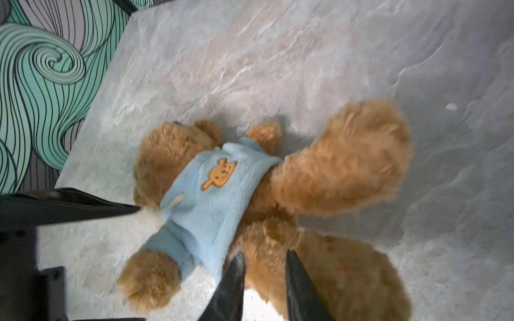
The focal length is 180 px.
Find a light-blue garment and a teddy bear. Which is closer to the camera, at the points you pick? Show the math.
Light-blue garment: at (195, 235), depth ≈ 15.3 cm
Teddy bear: at (347, 173), depth ≈ 11.9 cm
Comparison: 11.9 < 15.3
Closer: teddy bear
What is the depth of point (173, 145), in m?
0.202
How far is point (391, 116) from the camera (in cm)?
11.2
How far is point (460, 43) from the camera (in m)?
0.193
